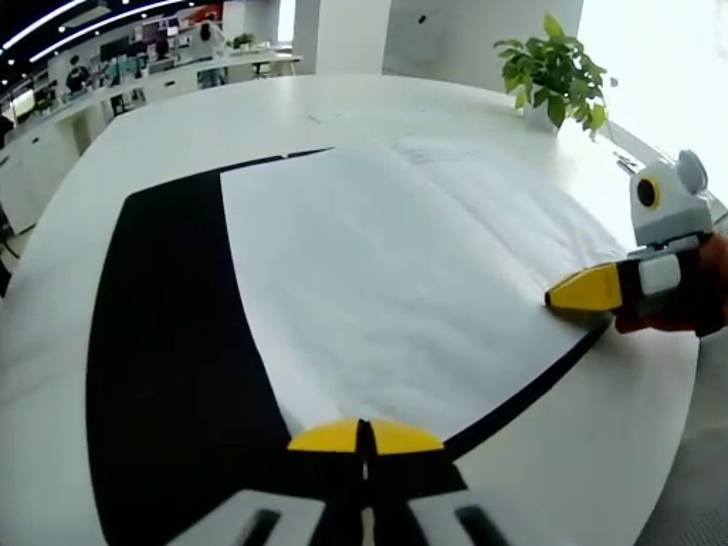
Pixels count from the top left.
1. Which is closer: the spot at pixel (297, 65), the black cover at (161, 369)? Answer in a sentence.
The black cover at (161, 369) is the nearer one.
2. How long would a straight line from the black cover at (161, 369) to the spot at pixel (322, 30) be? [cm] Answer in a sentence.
They're about 289.1cm apart.
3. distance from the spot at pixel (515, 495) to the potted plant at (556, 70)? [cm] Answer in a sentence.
It's about 94.9cm.
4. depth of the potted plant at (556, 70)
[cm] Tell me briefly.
Looks like 56.3cm.
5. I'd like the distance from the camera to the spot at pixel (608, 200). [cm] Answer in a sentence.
That's 37.6cm.
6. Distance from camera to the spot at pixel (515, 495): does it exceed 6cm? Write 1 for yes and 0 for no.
1
